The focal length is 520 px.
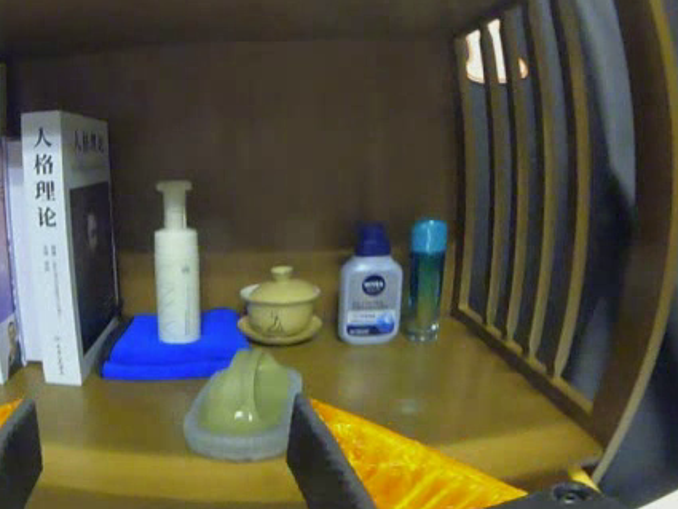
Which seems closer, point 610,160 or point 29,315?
point 29,315

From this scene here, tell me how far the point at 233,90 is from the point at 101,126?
0.159 meters

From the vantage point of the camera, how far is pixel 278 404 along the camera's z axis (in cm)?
33.8

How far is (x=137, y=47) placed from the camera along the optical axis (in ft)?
1.646

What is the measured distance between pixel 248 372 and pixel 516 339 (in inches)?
10.84

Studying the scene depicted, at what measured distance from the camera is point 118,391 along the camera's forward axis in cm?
39.0

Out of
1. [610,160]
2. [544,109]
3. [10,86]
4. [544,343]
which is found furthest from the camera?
[610,160]

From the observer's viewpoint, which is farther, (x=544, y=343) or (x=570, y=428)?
(x=544, y=343)

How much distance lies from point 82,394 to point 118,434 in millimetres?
73

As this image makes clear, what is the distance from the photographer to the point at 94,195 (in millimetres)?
449

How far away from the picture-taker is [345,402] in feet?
1.337

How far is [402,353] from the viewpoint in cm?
51.2

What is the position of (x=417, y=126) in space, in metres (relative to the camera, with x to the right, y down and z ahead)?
(0.096, -0.163, 0.586)

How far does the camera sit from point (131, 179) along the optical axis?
548 mm

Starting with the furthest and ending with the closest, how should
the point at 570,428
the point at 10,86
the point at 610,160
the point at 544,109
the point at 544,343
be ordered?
1. the point at 610,160
2. the point at 10,86
3. the point at 544,343
4. the point at 544,109
5. the point at 570,428

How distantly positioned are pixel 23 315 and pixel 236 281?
24.6 centimetres

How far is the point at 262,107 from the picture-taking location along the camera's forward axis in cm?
55.7

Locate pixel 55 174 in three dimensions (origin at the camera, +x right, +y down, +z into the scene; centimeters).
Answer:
(-21.5, -6.9, 35.3)

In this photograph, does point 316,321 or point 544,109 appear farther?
point 316,321

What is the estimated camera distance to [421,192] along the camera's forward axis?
23.67 inches

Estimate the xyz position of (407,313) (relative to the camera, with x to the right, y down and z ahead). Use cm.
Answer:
(7.5, 7.1, 54.9)

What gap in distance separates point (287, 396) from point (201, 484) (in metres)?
0.093

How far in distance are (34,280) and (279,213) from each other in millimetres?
289
